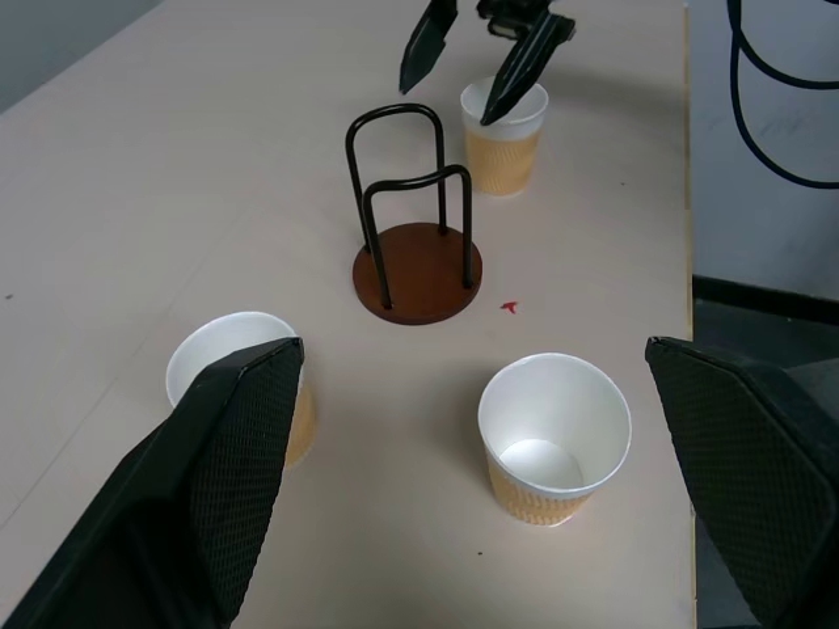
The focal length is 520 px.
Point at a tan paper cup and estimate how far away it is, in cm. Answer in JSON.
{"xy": [502, 147], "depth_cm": 41.6}
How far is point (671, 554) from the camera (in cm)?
28.2
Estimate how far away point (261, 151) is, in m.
0.529
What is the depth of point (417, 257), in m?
0.412
